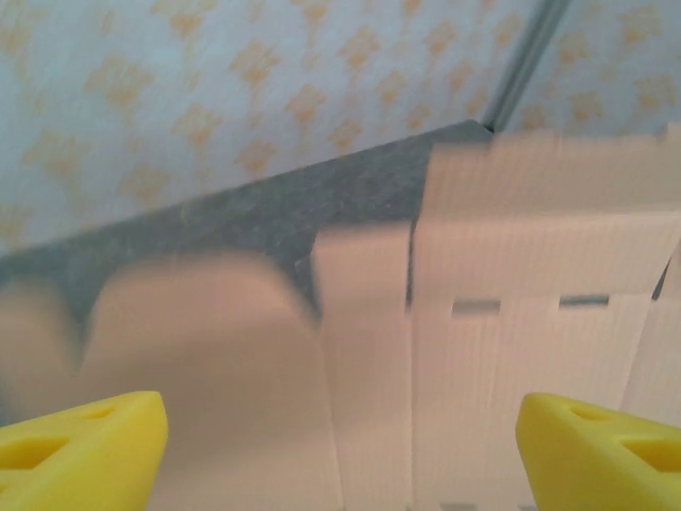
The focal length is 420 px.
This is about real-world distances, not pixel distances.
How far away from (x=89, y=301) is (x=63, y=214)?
112 millimetres

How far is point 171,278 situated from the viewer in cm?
15.9

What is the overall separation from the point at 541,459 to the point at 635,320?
0.425 feet

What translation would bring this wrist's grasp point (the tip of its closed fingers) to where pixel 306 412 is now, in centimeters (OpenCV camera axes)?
(-1.5, 4.0, 10.8)

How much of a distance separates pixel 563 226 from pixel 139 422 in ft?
0.49

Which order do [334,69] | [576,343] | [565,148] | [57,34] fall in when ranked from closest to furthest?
[565,148] < [576,343] < [57,34] < [334,69]

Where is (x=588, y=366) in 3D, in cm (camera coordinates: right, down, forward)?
(11.7, 5.1, 19.1)

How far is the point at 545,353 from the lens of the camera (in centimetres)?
18.8

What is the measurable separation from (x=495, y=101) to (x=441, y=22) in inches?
9.84

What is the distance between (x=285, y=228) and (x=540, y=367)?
0.38m

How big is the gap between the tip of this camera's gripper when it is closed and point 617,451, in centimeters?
5.2

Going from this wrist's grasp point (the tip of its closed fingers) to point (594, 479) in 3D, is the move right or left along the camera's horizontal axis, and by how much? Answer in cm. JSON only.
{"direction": "right", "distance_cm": 4.1}

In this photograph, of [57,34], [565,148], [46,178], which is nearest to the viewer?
[565,148]

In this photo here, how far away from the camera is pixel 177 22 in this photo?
1.276 ft

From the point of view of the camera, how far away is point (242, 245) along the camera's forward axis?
1.632ft

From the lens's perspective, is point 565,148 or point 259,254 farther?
point 259,254

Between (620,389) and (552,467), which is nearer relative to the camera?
(552,467)

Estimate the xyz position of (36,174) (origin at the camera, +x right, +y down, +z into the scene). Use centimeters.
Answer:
(-29.7, -8.2, 41.3)

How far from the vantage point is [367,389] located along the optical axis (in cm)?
19.7

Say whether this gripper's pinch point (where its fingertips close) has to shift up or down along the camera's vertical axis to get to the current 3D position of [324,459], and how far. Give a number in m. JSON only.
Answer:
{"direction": "down", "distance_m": 0.072}

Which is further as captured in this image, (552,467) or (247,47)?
(247,47)

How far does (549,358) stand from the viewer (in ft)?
0.62

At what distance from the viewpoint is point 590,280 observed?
0.17 metres

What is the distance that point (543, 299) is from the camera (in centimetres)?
17.2

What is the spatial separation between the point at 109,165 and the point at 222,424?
36.3 cm

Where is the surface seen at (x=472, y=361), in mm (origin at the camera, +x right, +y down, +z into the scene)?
(63, 48, 190)

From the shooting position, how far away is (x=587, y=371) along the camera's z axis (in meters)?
0.19
